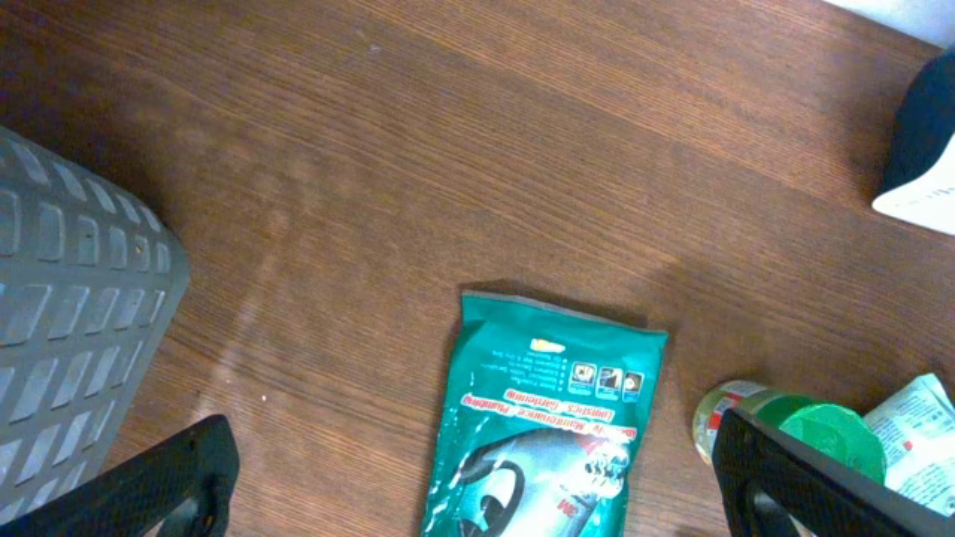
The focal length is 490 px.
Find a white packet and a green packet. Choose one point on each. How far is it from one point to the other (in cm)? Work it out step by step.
White packet: pixel (910, 422), depth: about 31.7 cm
Green packet: pixel (555, 367), depth: about 31.4 cm
Gap across the image: about 23.9 cm
Depth gap = 31.7 - 31.4 = 0.3 cm
Total distance = sqrt(gap across the image^2 + depth gap^2) = sqrt(23.9^2 + 0.3^2) = 23.9 cm
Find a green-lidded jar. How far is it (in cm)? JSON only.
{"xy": [813, 419], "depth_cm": 25.9}
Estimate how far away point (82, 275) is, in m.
0.210
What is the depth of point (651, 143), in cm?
35.8
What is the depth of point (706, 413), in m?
0.324
